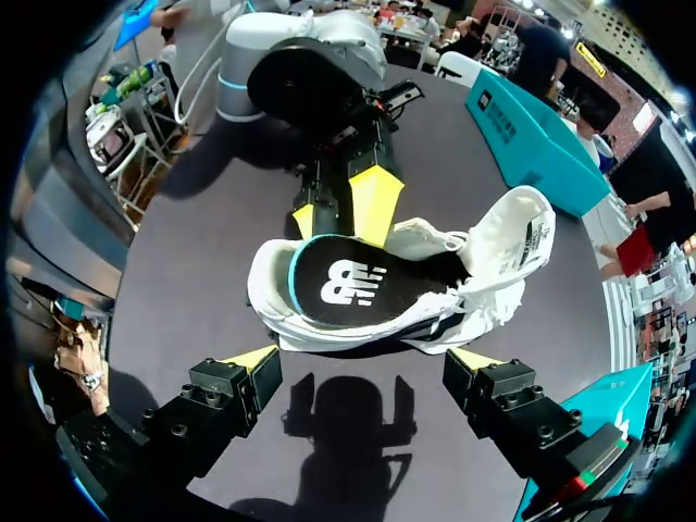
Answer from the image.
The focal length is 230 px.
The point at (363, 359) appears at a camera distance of 221 millimeters.
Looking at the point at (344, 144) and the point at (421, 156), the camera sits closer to the point at (344, 144).
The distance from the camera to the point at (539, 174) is 313 millimeters.
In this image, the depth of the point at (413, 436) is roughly 193 millimeters.
